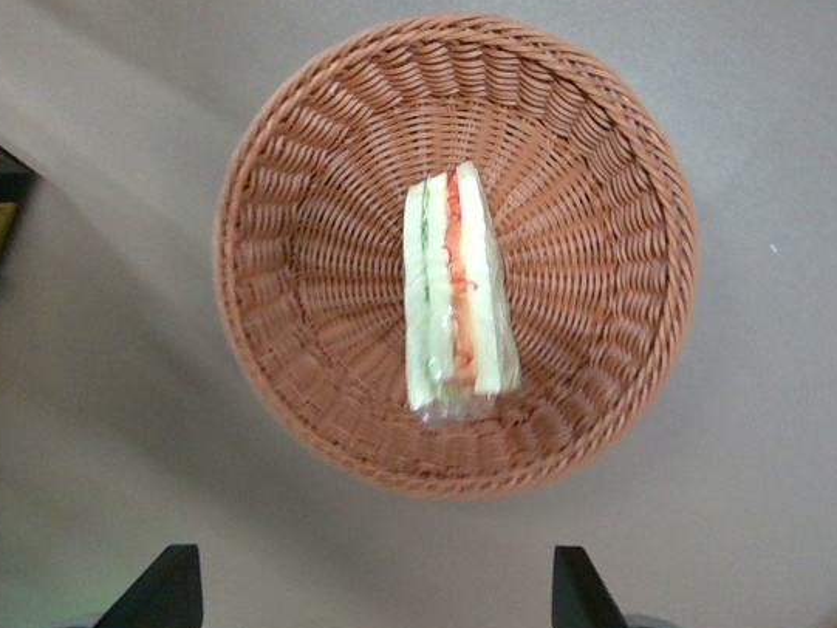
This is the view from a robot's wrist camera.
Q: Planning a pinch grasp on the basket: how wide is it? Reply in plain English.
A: The basket has a width of 0.289 m.
